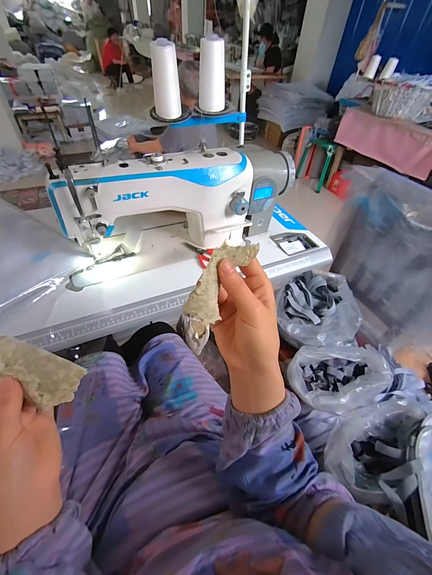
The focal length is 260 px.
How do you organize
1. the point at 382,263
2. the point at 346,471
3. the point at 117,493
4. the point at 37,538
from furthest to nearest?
the point at 382,263 > the point at 346,471 > the point at 117,493 > the point at 37,538

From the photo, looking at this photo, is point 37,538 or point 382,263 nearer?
point 37,538

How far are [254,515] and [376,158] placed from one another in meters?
2.663

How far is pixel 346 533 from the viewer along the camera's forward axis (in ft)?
0.791

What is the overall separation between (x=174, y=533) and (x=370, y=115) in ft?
9.054

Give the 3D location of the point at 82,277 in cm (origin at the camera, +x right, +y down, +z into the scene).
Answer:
(-32.3, -2.5, 61.8)

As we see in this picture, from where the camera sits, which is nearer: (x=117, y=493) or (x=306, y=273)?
(x=117, y=493)

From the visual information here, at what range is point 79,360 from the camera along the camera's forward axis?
57.0cm

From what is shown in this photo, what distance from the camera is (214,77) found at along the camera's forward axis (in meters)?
0.714

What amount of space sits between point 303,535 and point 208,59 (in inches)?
38.73

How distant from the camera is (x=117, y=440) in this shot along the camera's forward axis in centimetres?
48.5

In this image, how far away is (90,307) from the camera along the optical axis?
568mm

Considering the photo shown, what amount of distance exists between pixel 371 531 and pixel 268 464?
10.5 cm

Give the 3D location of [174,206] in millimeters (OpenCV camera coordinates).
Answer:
(-100, -193, 606)

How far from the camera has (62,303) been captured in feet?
1.854

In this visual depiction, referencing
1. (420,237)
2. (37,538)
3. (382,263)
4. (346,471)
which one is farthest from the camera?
(382,263)

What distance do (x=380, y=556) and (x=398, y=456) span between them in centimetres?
55.7

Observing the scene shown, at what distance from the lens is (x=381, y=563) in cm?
19.7

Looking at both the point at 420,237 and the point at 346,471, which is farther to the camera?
the point at 420,237

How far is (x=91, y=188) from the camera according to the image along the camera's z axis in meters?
0.500

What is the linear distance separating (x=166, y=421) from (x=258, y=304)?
379mm

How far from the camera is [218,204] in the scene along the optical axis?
638 millimetres

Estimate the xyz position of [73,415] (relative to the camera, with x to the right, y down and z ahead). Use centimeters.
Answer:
(-27.0, 24.4, 48.5)
